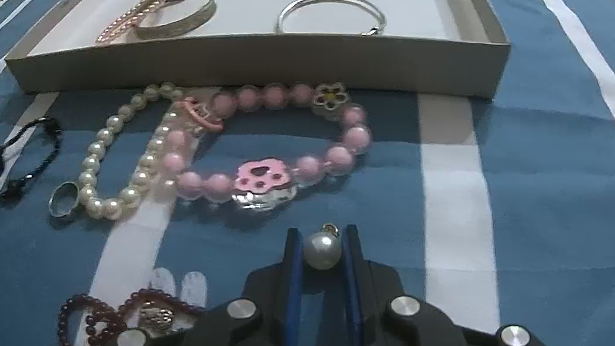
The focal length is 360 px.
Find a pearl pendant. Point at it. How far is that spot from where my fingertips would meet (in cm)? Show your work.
Where the fingertips would meet: pixel (324, 251), depth ≈ 12.9 cm
Pearl pendant: pixel (322, 250), depth ≈ 11.8 cm
Ahead = object depth - fingertip depth = 11.8 - 12.9 = -1.1 cm
Right of the fingertips ≈ -0.1 cm
Down from the fingertips ≈ -0.3 cm
Total distance = √(ahead² + right² + down²) = √((-1.1)² + (-0.1)² + (-0.3)²) = 1.1 cm
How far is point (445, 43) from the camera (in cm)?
15.2
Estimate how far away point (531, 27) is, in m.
0.227
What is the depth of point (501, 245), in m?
0.126
